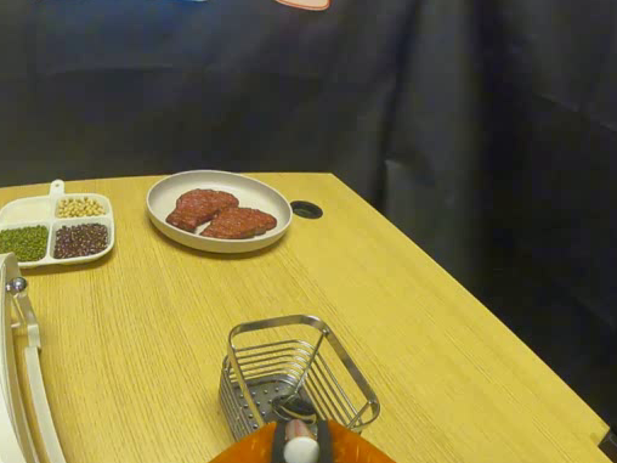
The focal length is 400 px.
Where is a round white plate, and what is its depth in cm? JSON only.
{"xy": [258, 195], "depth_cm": 61.4}
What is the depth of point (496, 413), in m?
0.36
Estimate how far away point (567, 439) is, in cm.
33.2
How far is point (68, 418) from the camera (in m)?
0.26
